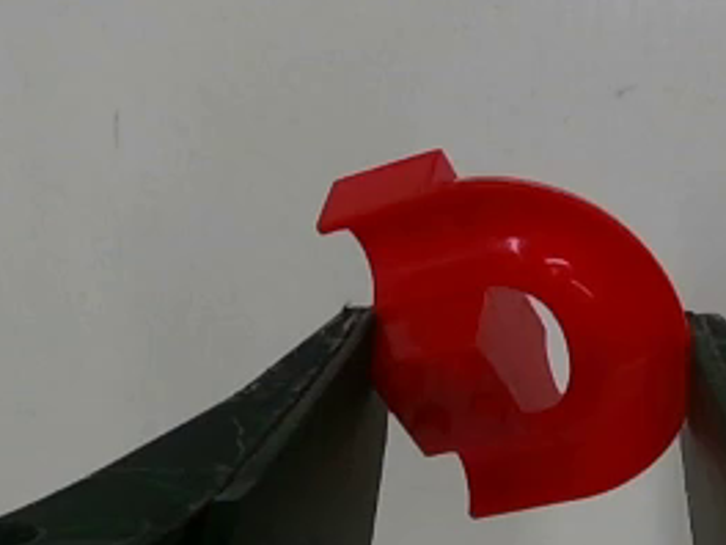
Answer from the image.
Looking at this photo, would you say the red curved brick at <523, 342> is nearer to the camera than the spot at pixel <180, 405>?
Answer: yes
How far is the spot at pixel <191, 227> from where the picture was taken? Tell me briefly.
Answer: 0.321 metres, roughly.
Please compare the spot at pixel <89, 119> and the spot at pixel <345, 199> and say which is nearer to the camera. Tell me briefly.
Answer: The spot at pixel <345, 199> sits closer.
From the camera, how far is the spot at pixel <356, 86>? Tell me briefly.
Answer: Approximately 0.290 metres.
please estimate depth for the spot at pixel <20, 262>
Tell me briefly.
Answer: Close to 0.347 metres.
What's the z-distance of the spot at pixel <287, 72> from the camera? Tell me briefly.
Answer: Estimated at 0.298 metres.
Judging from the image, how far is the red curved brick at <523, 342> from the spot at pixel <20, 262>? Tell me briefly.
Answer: About 0.243 metres, straight-line.
